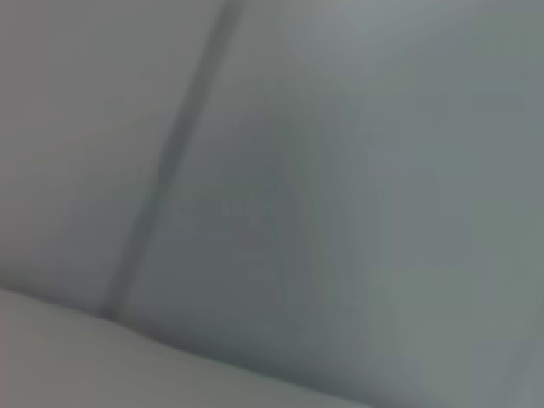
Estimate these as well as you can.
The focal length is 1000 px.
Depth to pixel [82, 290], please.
34.1in
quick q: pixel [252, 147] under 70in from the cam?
yes
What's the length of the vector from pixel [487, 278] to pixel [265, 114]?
10.5in
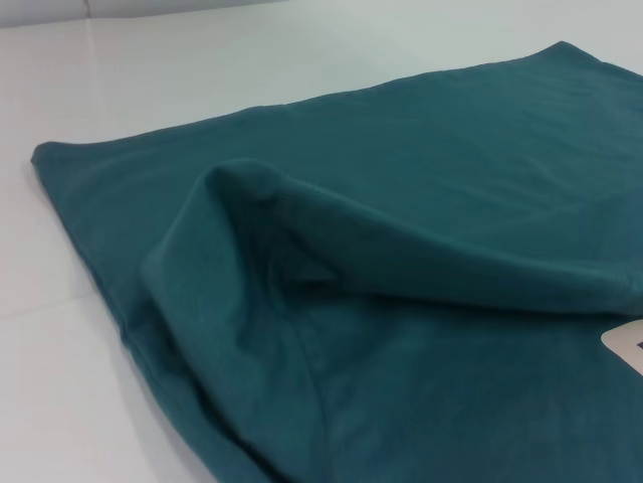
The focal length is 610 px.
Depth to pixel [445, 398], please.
10.1in
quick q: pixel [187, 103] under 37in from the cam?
yes
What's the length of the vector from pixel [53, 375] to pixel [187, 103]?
13.0in
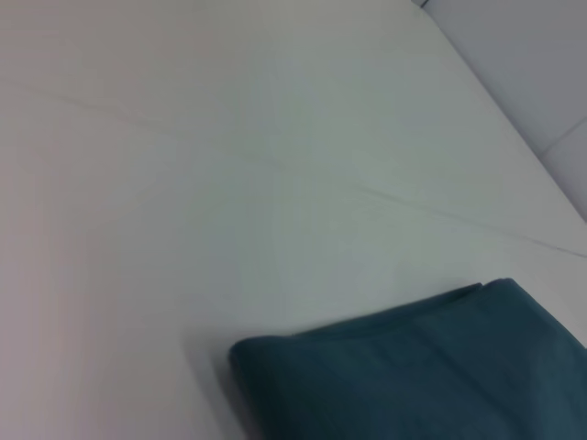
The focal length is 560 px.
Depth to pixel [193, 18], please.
16.9in
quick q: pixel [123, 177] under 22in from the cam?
yes
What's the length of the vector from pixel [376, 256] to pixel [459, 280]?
3.6in
